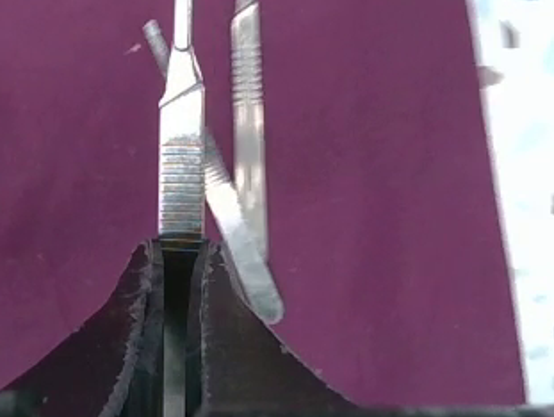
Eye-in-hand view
Any silver scalpel handle in view? Answer yes or no.
Yes.
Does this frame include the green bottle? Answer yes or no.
No.
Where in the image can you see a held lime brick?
I don't see any held lime brick in this image.
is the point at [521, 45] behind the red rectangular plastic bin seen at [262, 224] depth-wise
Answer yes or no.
I can't spot any red rectangular plastic bin.
